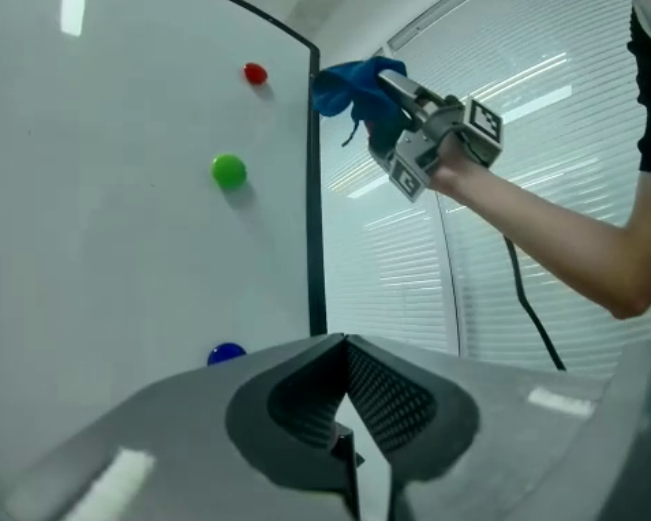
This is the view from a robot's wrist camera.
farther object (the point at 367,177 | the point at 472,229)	point at 367,177
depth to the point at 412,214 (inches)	23.5
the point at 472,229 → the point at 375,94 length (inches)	16.8
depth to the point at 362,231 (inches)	30.6
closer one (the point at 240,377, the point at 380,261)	point at 240,377
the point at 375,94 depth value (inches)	8.1
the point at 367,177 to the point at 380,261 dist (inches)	13.1
